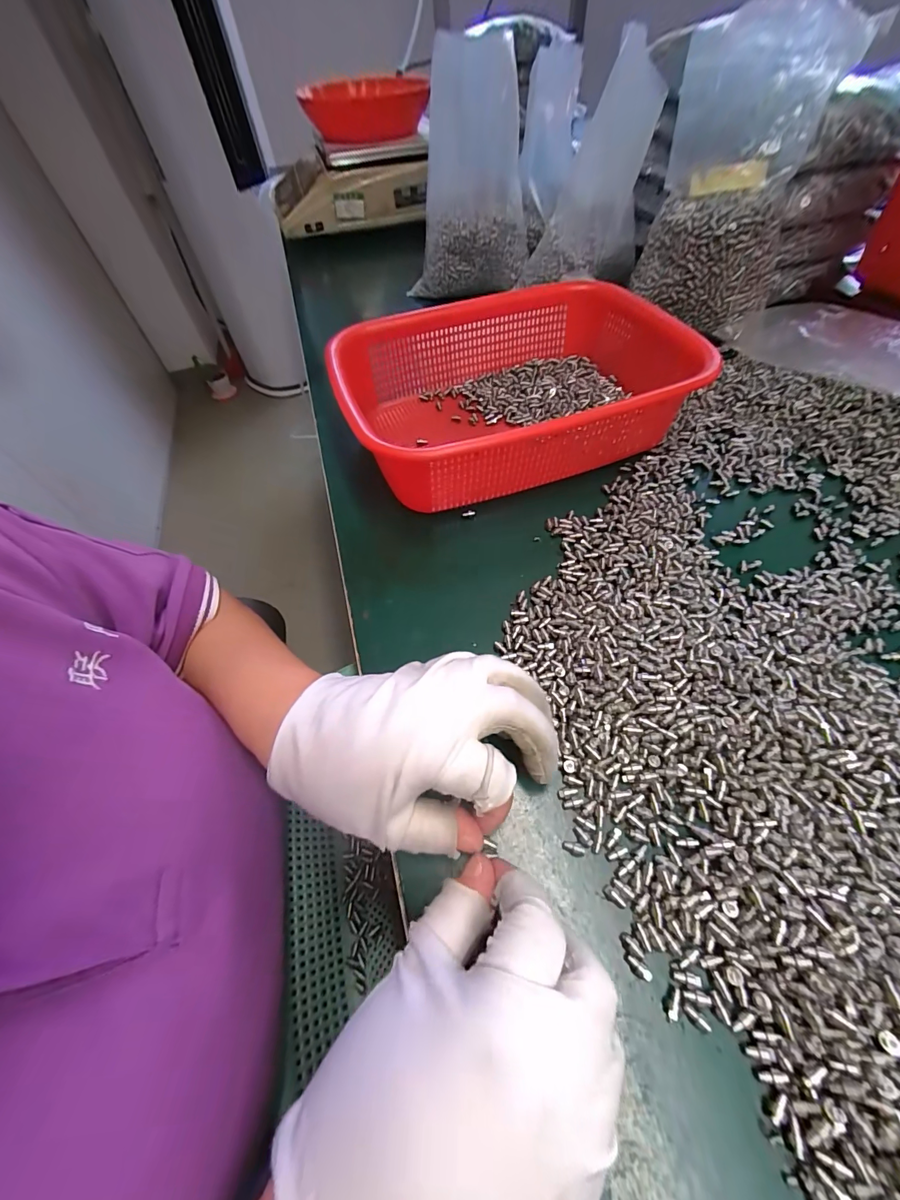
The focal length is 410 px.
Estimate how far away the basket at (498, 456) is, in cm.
36.6
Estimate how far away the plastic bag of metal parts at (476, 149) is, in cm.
50.6
